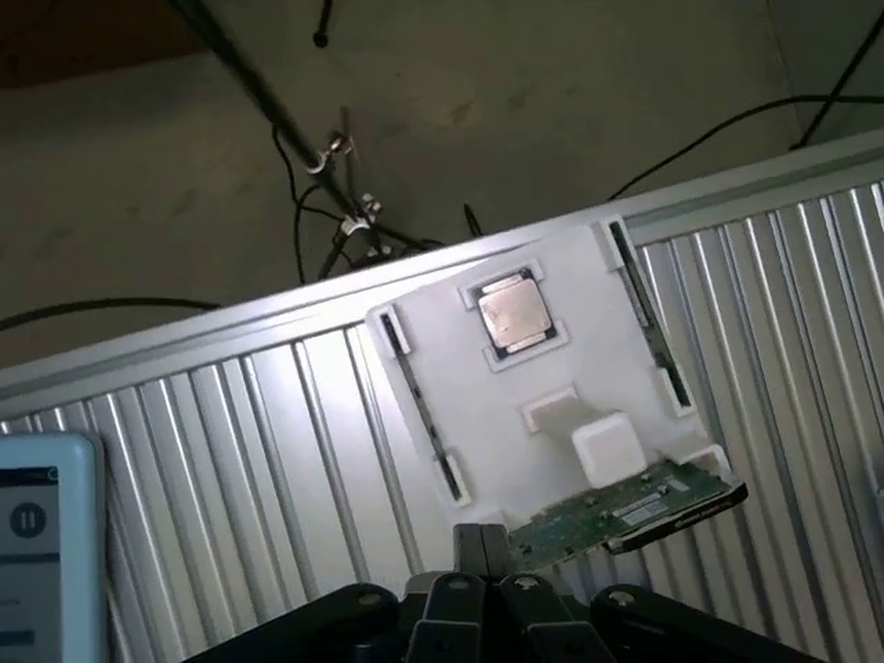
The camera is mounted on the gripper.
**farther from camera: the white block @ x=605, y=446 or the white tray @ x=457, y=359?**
The white tray sits farther back.

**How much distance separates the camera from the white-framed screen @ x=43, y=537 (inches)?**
Roughly 14.2 in.

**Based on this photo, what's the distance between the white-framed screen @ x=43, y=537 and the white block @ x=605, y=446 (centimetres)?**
I'd say 37.0 cm.

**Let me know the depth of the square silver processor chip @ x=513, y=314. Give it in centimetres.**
Roughly 37.5 cm.

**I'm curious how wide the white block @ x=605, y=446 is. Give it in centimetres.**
Roughly 2.8 cm.

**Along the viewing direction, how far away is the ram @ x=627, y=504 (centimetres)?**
Somewhere near 33.9 cm.

